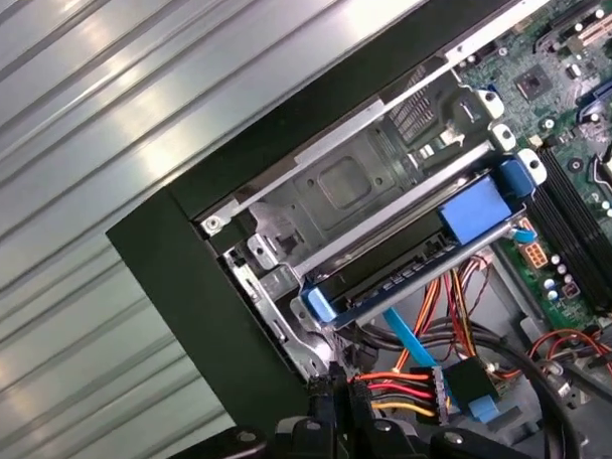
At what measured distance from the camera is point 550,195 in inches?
12.55

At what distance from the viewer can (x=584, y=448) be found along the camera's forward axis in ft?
0.791

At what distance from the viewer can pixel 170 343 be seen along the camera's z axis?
0.367 m

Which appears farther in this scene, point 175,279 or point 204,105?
point 204,105

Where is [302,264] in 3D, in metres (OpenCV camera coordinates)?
(-0.002, 0.017, 0.195)

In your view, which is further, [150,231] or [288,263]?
[288,263]

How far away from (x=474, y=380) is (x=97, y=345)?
35.1 cm

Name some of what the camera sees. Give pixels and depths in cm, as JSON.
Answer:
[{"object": "disk", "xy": [408, 257], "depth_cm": 19.3}]

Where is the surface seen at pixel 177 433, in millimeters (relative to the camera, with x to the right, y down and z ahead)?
(-122, 193, 370)

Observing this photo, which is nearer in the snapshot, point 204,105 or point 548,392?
point 548,392

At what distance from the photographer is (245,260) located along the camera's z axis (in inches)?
7.37

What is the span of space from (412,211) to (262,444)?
130mm

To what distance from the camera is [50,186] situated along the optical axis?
0.366 m

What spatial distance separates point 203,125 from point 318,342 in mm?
238

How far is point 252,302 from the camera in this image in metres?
0.183

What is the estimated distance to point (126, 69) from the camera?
356 mm

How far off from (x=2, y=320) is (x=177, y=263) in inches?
12.30

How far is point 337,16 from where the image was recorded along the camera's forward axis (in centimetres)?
34.3
